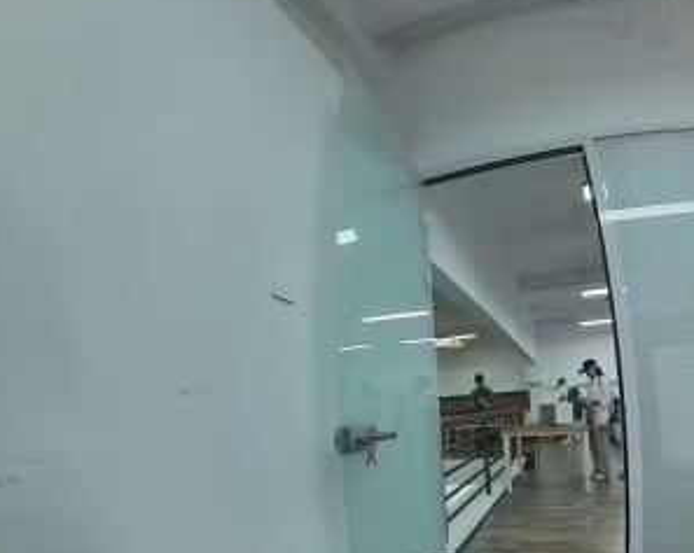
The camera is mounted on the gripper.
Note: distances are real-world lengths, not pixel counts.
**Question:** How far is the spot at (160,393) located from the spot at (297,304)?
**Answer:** about 46.7 centimeters

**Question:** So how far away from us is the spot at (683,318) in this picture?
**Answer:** about 103.4 centimeters

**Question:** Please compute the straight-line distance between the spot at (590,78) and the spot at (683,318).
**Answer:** about 130.1 centimeters

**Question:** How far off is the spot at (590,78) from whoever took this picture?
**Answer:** about 152.5 centimeters

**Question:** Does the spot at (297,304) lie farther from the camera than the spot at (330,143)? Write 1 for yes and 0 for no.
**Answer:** 0

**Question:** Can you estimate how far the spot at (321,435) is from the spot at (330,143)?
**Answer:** about 103.2 centimeters

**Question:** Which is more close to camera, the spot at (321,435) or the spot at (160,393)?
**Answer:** the spot at (160,393)

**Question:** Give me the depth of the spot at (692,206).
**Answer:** about 112.7 centimeters

